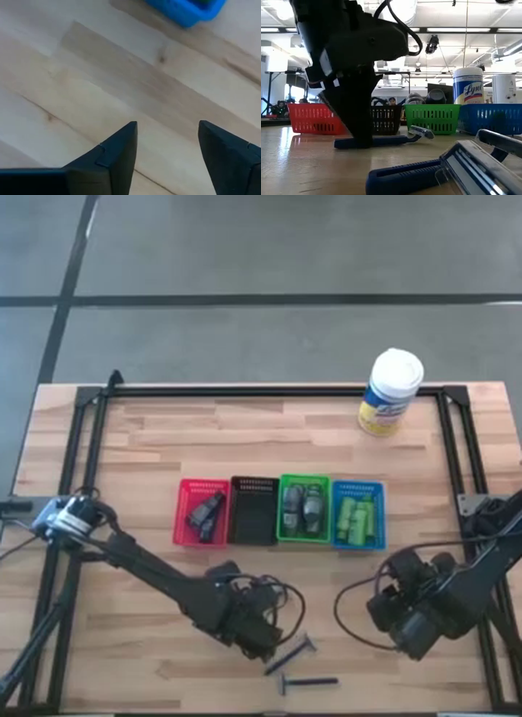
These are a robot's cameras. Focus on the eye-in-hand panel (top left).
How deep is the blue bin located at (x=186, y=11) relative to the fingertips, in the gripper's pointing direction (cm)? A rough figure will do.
4 cm forward.
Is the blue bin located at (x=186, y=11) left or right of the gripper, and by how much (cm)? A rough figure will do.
Roughly 1 cm right.
